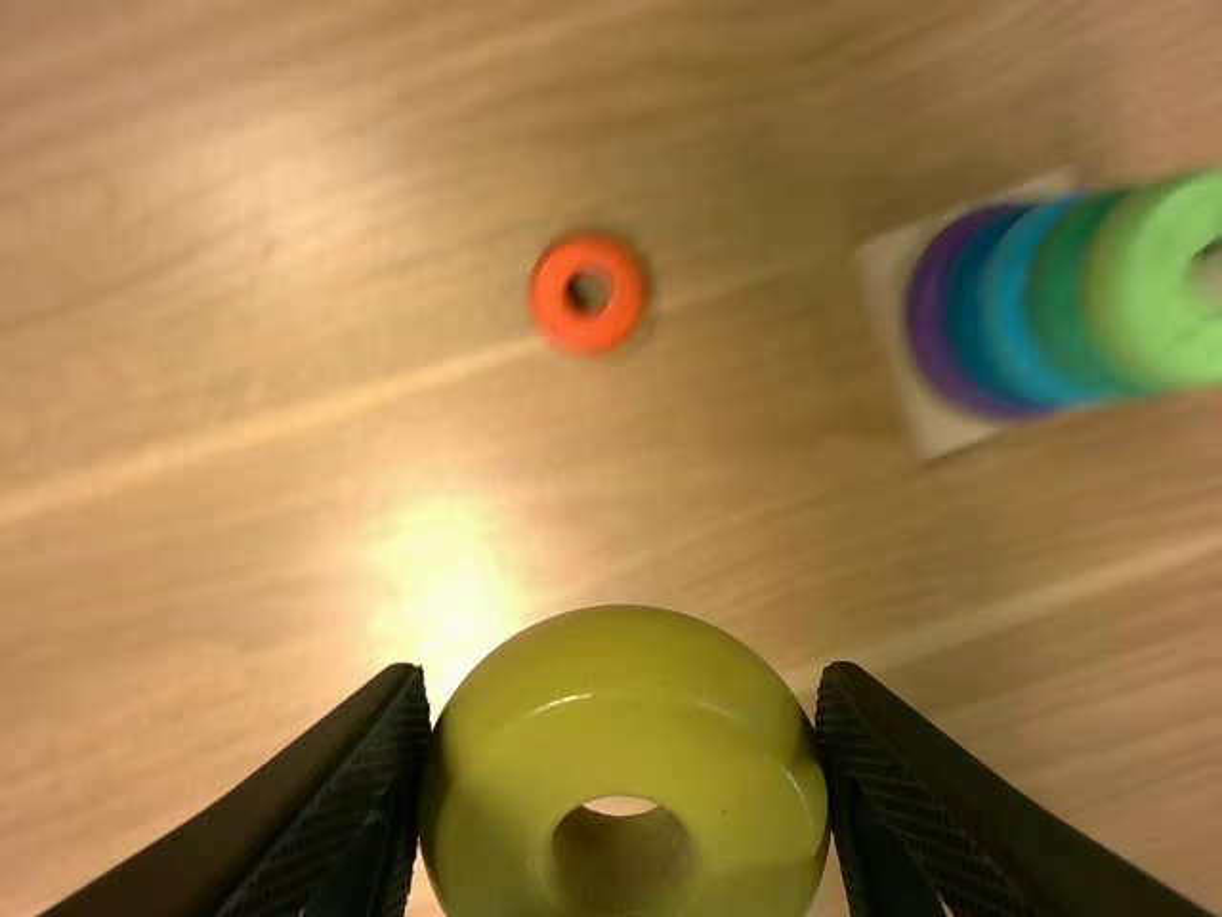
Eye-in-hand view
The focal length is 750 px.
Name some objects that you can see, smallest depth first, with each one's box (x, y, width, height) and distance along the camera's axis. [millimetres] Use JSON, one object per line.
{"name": "green ring", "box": [420, 606, 409, 311], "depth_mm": 78}
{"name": "green ring", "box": [1086, 170, 136, 220], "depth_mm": 177}
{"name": "green ring", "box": [1029, 191, 115, 210], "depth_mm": 197}
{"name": "blue ring", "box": [981, 197, 117, 212], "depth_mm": 220}
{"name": "blue ring", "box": [945, 206, 101, 205], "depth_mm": 240}
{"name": "purple ring", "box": [905, 204, 141, 216], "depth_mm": 257}
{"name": "orange ring", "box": [531, 235, 114, 120], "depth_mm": 268}

